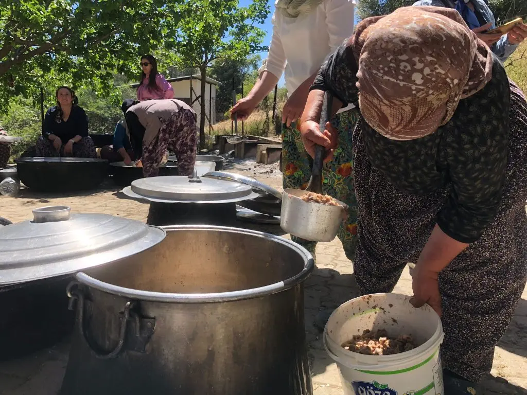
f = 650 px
1. Out of the white sleeve at pixel x=276, y=52 and the metal ladle at pixel x=312, y=211, which one is the farther away?
the white sleeve
2. Tell me how long the aluminum pot lid at pixel x=190, y=189 is, end to end.
approximately 48 cm
3. Tell me how wide the metal ladle at pixel x=312, y=211 is.
approximately 19 cm
4. From where this photo was taken, how far away is the aluminum pot lid at pixel x=190, y=189?
approximately 251 cm
5. The chopped meat in bucket at pixel x=379, y=343 or the floral patterned trousers at pixel x=329, y=176: which one is nearer the camera?
the chopped meat in bucket
